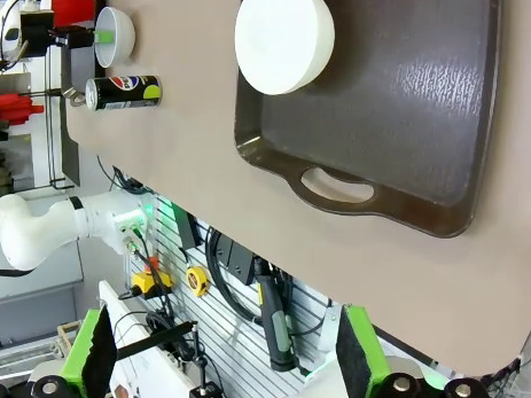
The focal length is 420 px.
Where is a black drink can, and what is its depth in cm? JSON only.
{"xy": [118, 92], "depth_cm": 61.8}
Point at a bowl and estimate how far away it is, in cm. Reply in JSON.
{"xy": [284, 26], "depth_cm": 34.2}
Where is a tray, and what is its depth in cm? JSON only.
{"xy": [393, 118], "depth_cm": 33.3}
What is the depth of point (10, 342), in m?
4.767
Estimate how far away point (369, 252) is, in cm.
38.1
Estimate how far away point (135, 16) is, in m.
0.695
